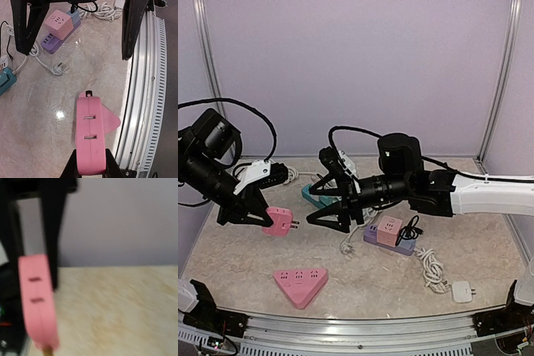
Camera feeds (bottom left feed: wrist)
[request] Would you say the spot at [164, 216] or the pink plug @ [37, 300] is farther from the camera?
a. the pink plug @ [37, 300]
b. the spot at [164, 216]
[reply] b. the spot at [164, 216]
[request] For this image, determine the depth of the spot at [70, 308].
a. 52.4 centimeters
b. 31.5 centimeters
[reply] a. 52.4 centimeters
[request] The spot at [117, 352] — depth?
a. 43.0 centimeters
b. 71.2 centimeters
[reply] a. 43.0 centimeters
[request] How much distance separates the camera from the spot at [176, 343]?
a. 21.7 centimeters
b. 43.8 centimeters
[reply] b. 43.8 centimeters
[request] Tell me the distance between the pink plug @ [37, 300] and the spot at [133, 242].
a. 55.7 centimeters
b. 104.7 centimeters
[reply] a. 55.7 centimeters
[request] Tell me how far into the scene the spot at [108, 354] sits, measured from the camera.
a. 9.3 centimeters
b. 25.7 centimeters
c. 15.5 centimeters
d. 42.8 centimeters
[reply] d. 42.8 centimeters
